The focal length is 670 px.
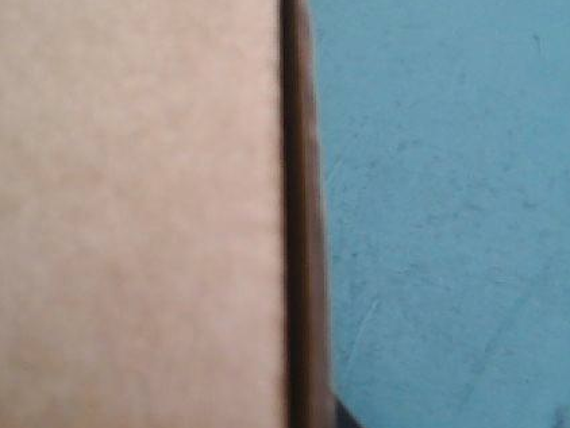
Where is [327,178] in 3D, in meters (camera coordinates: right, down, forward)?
(0.015, -0.013, 0.240)

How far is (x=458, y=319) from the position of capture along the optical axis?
0.757 feet

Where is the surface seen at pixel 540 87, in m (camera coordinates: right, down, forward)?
(0.092, -0.046, 0.250)

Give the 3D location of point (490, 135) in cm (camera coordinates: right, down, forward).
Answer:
(7.3, -2.8, 24.5)

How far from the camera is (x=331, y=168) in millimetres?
240

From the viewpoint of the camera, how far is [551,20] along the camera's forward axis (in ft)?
0.841

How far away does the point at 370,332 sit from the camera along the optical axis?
22.9 cm

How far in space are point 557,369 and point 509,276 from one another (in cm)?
3.3

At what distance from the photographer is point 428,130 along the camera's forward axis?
0.245 m

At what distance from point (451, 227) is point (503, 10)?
8.6cm

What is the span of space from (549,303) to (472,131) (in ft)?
0.211

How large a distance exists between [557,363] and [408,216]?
2.64 inches

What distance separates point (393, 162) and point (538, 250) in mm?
57

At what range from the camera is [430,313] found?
231 mm

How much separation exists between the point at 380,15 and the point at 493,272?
0.337 feet

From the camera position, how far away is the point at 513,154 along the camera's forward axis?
244 millimetres

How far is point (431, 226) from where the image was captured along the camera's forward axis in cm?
23.7

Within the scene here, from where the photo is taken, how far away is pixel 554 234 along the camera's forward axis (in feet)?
0.783
